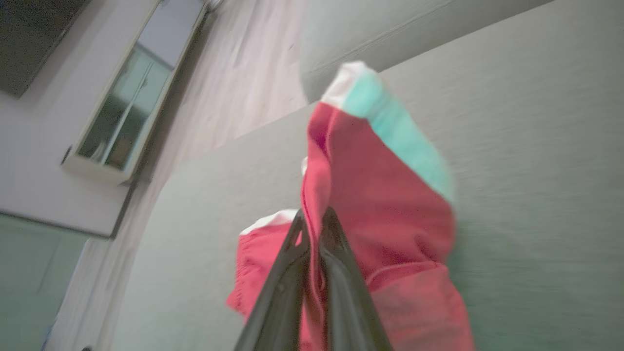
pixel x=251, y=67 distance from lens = 146.6 cm.
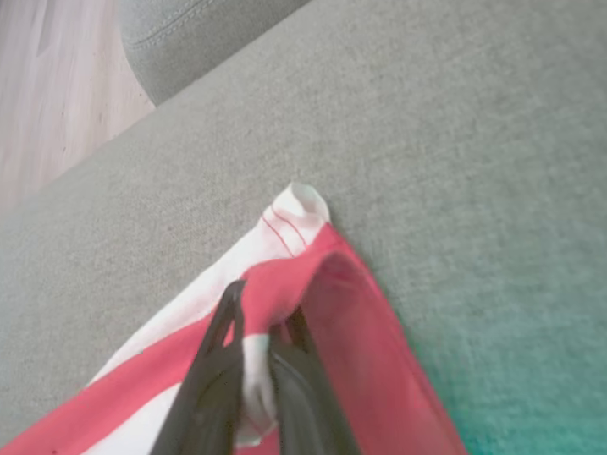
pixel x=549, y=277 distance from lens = 9.7 cm.
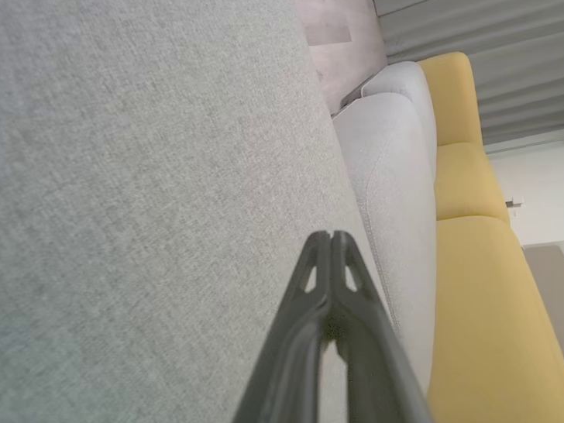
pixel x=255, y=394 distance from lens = 6.1 cm.
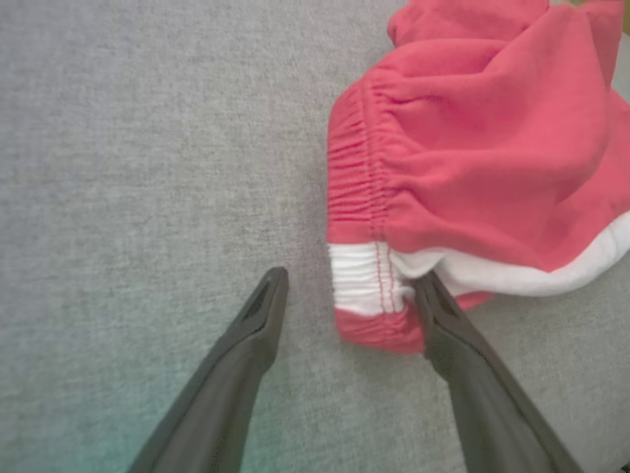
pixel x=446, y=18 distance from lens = 13.2 cm.
